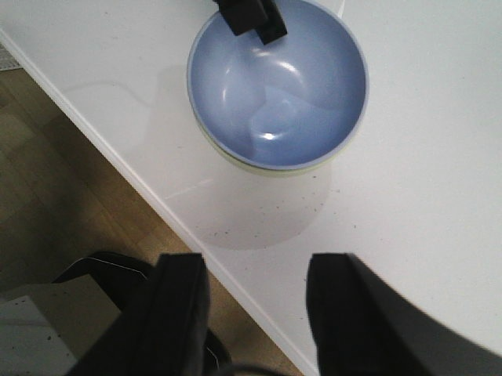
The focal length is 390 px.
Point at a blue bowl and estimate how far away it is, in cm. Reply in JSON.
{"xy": [279, 103], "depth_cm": 34.0}
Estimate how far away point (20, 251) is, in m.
1.166
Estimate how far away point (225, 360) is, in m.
0.997
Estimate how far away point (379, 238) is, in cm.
32.1
